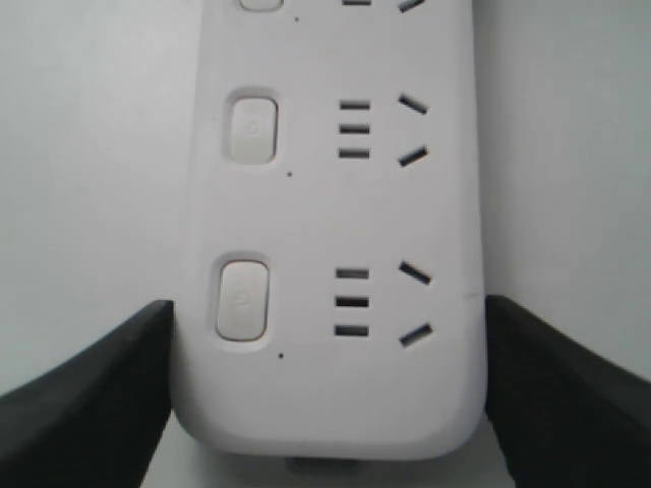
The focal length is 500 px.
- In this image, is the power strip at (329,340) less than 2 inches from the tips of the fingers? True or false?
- True.
